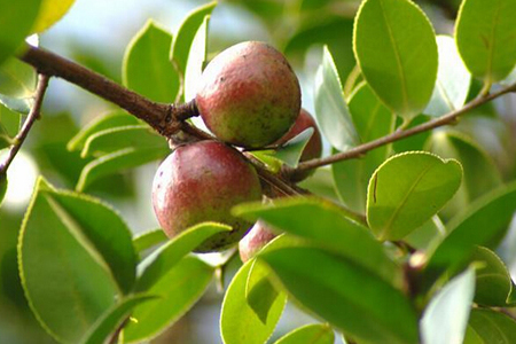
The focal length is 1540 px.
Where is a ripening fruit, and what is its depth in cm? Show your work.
Location: (204, 190)
Endpoints: (153, 201), (258, 181)
Apparent span = √((258 − 153)² + (201 − 181)²) = 107 px
True span ≈ 3.3 cm
Distance = focal length × true span ÷ apparent span = 1540 × 3.3 ÷ 107 = 47.5 cm
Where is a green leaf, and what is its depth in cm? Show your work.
Location: (326, 232)
Endpoints: (239, 205), (400, 271)
Apparent span = √((400 − 239)² + (271 − 205)²) = 174 px
True span ≈ 4.5 cm
Distance = focal length × true span ÷ apparent span = 1540 × 4.5 ÷ 174 = 39.8 cm
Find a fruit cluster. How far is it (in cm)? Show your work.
Location: (235, 119)
Endpoints: (196, 250), (276, 51)
Apparent span = √((276 − 196)² + (250 − 51)²) = 214 px
True span ≈ 6.7 cm
Distance = focal length × true span ÷ apparent span = 1540 × 6.7 ÷ 214 = 48.2 cm
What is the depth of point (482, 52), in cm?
52.9
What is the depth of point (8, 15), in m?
0.424
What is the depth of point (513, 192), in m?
0.399
